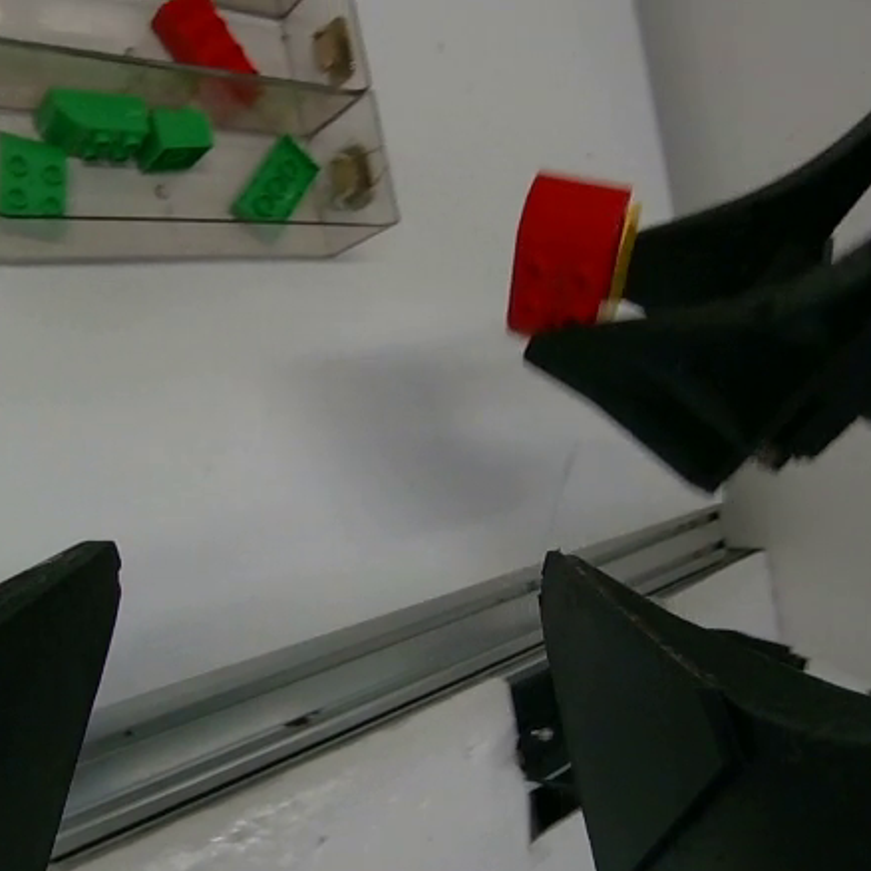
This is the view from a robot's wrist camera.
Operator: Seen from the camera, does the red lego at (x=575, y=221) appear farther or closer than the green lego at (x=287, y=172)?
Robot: Closer.
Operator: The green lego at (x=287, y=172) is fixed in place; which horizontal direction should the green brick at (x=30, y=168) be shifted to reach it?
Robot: Right.
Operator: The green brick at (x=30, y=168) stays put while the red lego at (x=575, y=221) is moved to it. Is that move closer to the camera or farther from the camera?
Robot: Farther.
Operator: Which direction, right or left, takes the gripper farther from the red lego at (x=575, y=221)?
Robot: Left.
